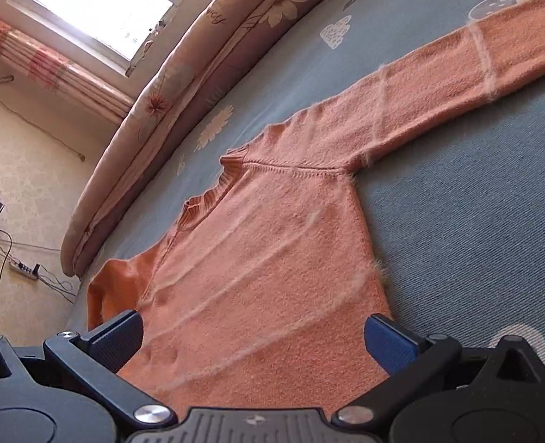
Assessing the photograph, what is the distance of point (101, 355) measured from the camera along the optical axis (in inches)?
3.70

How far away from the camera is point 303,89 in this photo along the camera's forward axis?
1.599 ft

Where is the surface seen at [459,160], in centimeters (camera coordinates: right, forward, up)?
(12.8, 20.8, 4.2)

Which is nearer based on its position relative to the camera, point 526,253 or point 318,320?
point 526,253

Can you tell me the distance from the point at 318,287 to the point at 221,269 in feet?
0.550

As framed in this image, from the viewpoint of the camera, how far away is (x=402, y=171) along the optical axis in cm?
24.8

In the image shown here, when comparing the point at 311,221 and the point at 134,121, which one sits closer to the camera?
the point at 311,221

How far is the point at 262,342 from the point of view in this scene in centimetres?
26.0

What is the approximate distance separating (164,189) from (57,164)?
2062mm

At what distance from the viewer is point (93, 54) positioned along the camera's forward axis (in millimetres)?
2266

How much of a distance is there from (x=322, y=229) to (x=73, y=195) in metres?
2.557

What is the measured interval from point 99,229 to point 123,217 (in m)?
0.159

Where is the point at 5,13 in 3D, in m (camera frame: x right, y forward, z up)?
(-2.206, 1.829, 1.802)

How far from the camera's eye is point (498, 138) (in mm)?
189

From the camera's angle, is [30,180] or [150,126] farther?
[30,180]

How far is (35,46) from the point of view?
1999mm

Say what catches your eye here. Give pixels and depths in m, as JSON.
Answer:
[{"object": "power strip", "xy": [24, 269], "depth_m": 1.696}]

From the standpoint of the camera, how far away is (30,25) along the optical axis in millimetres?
1962
